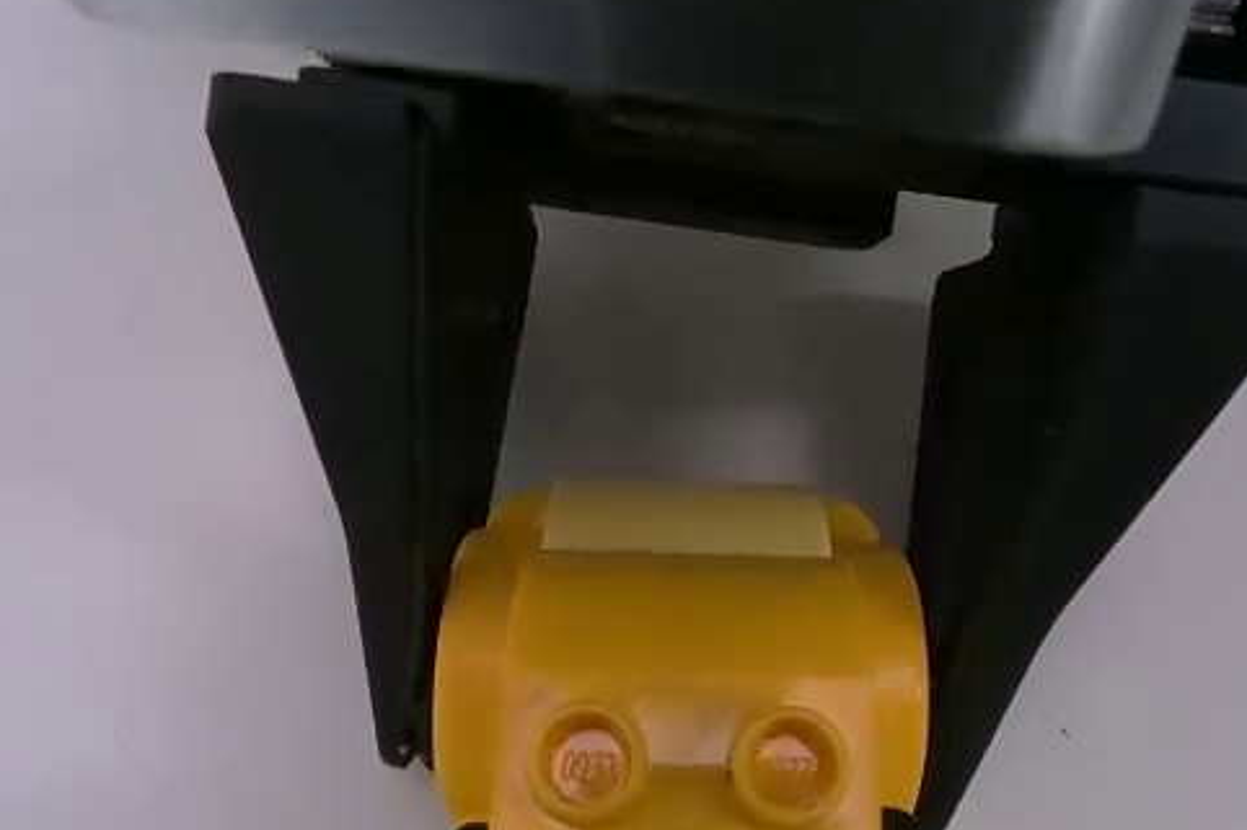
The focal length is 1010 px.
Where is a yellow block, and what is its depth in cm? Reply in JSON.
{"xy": [684, 670], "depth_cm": 8.4}
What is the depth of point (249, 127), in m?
0.085
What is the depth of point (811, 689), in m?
0.084
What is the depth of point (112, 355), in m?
0.153
